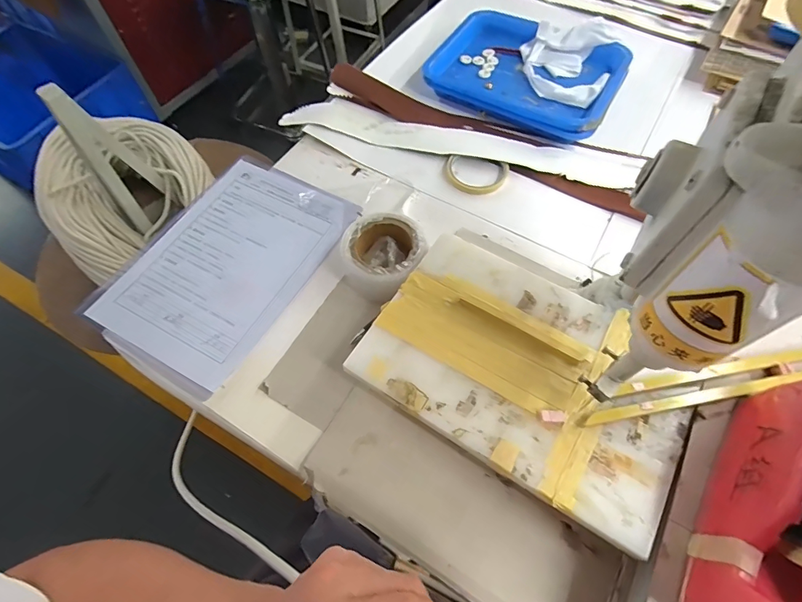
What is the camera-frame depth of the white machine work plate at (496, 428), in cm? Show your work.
Opposite edges: (374, 321), (665, 506)
Real size parallel to the image plane ≈ 33.7 cm
Apparent size = √((665 - 374)² + (506 - 321)²) = 345 px
Focal length ≈ 420 px
Distance from the camera = focal length × real size / apparent size = 420 × 33.7 / 345 = 41.0 cm
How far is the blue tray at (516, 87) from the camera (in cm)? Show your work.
Opposite edges: (442, 42), (612, 101)
Real size parallel to the image plane ≈ 29.2 cm
Apparent size = √((612 - 442)² + (101 - 42)²) = 180 px
Distance from the camera = focal length × real size / apparent size = 420 × 29.2 / 180 = 68.1 cm
